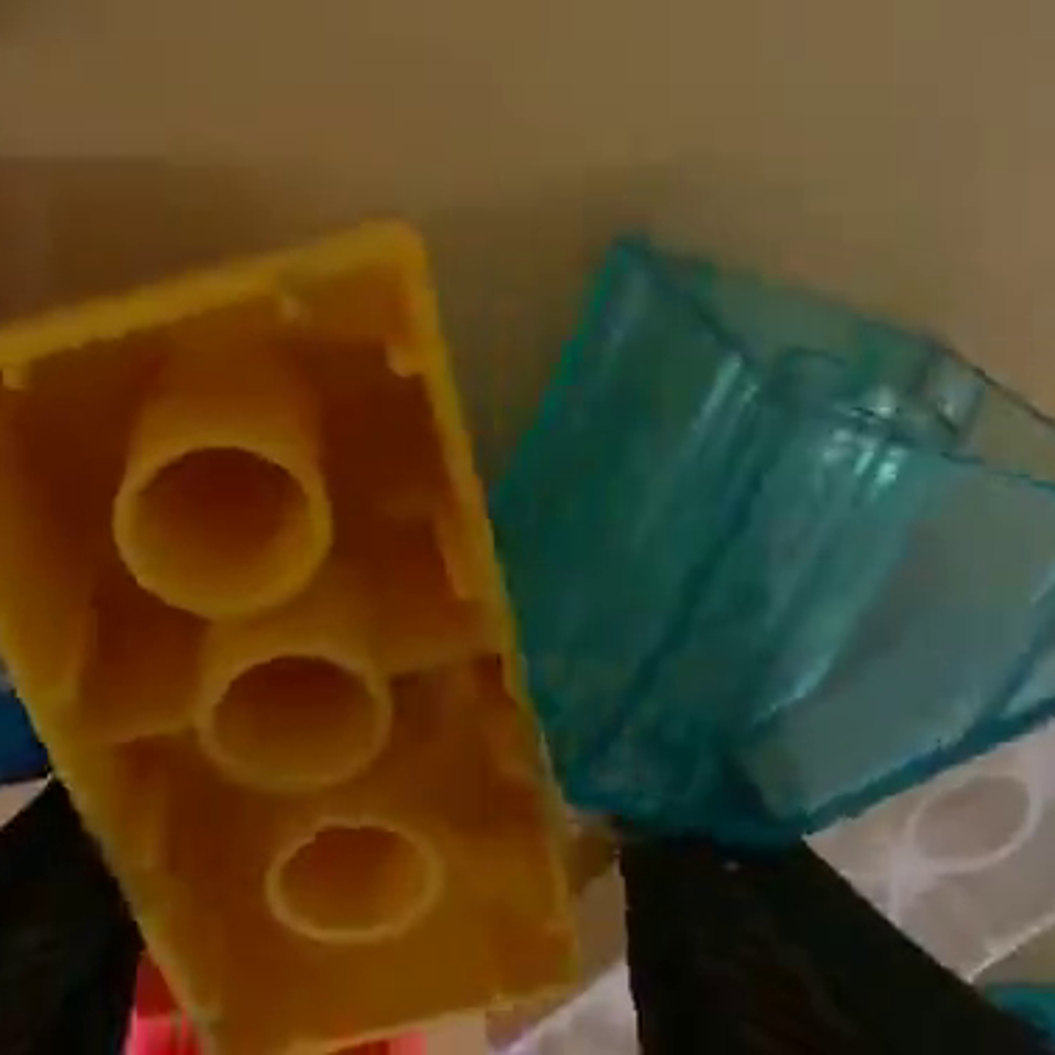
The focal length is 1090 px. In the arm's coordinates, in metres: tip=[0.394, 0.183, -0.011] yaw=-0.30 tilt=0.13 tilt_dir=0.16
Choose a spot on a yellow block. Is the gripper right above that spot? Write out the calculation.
Yellow block: pixel (447, 766)
Spot straight below the gripper: (389, 791)
Error right in the image ≈ 0.002 m
Error up in the image ≈ 0.013 m
Image right, in the arm's axes = (cos(yaw), sin(yaw)) = (cos(-0.30), sin(-0.30)) = (0.955, -0.296)
Image up, in the arm's axes = (-sin(yaw), cos(yaw)) = (0.296, 0.955)
Move = error right × image right + error up × image up = 0.002 × (0.955, -0.296) + 0.013 × (0.296, 0.955) = (0.006, 0.012) m
Goal = tip + move = (0.394, 0.183) + (0.006, 0.012) = (0.400, 0.195) m
Length of the move = √(0.006² + 0.012²) = 0.013 m
Lined up (within 0.02 m)? 0.013 < 0.02, so yes
